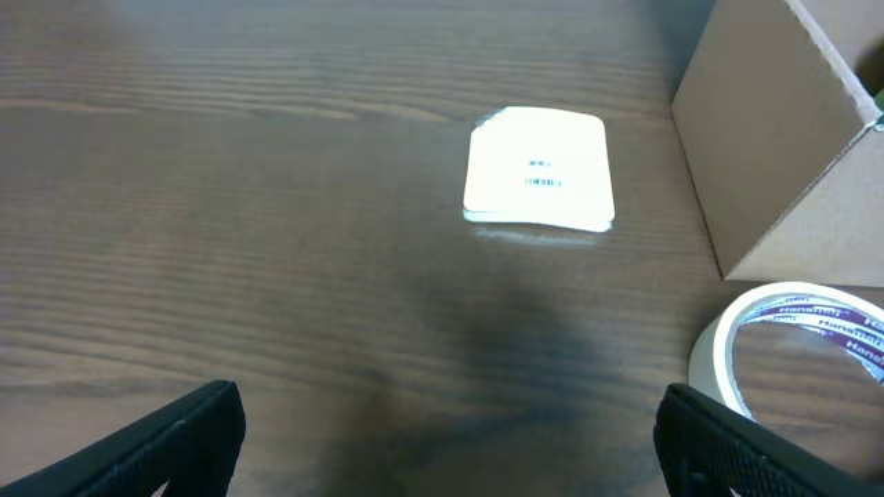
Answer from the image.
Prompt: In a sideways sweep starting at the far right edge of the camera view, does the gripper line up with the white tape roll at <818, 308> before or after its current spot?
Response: before

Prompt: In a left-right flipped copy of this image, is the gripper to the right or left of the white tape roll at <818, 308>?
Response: right

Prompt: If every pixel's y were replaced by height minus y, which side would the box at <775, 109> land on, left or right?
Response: right

